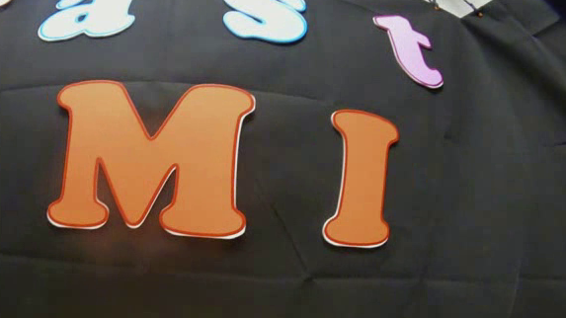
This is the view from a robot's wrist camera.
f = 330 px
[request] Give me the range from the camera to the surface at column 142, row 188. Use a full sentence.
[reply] The range from the camera to the surface at column 142, row 188 is 49.4 cm.
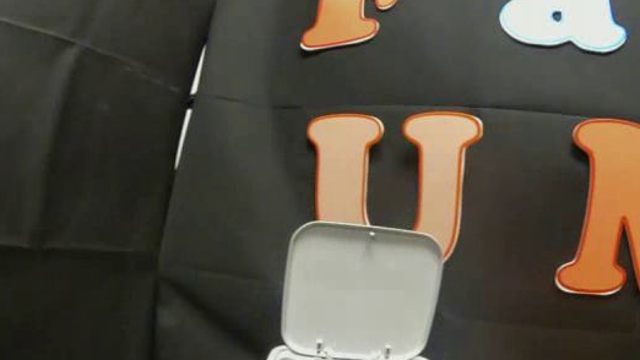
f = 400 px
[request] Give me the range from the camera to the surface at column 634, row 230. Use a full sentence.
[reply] The range from the camera to the surface at column 634, row 230 is 49.3 cm.
